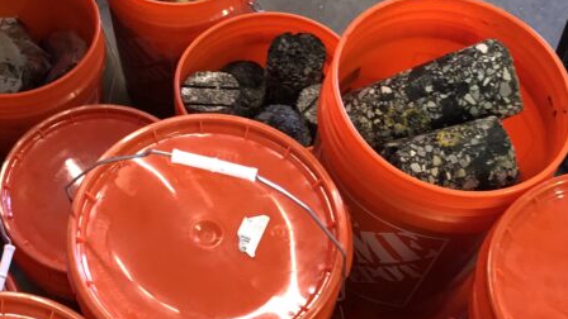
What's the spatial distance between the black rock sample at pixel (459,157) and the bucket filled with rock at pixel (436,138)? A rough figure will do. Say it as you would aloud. four centimetres
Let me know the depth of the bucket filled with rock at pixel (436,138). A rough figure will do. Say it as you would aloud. one hundred forty-five centimetres
